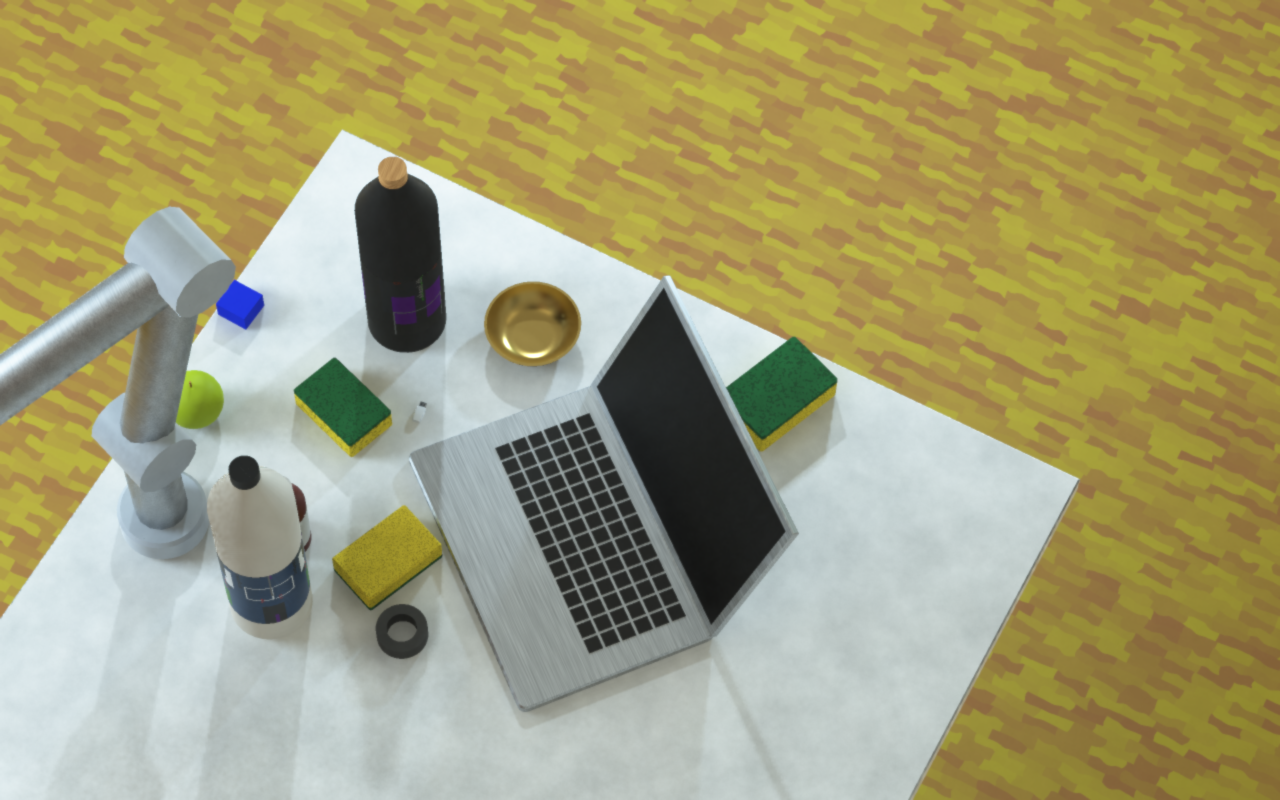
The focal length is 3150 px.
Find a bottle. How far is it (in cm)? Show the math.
Position in the image: (260, 549)
Endpoints: (218, 556), (301, 537)
Apparent span = sqrt((301 - 218)**2 + (556 - 537)**2) = 85 px
True span ~ 8.5 cm
Distance = focal length * true span / apparent span = 3150 * 8.5 / 85 = 315.0 cm
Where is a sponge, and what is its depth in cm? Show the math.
Position in the image: (781, 392)
Endpoints: (758, 362), (802, 420)
Apparent span = sqrt((802 - 758)**2 + (420 - 362)**2) = 73 px
True span ~ 8.1 cm
Distance = focal length * true span / apparent span = 3150 * 8.1 / 73 = 349.5 cm
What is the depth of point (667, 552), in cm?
336.3
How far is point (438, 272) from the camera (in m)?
3.386
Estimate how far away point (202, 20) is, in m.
4.587
